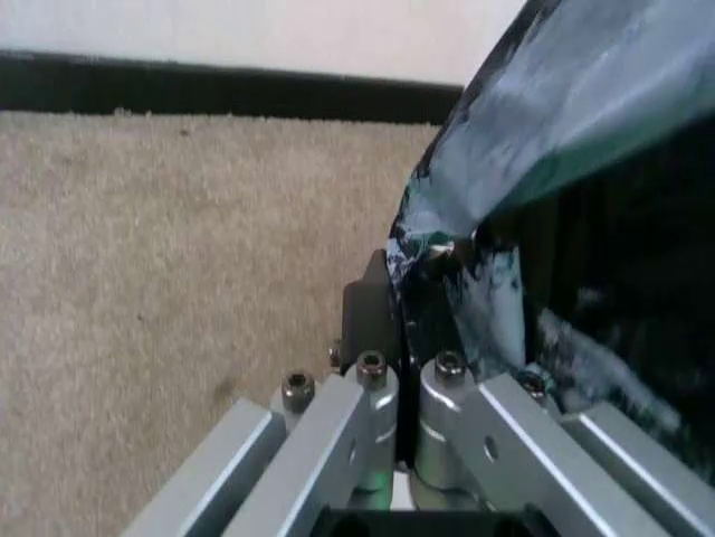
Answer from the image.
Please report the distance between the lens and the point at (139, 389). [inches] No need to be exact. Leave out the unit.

11

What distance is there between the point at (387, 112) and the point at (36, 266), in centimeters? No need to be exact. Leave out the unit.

45

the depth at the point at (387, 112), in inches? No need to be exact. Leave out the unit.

22

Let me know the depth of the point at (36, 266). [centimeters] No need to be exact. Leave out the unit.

32

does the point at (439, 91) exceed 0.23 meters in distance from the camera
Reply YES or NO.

YES

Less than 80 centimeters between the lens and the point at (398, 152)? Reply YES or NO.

YES

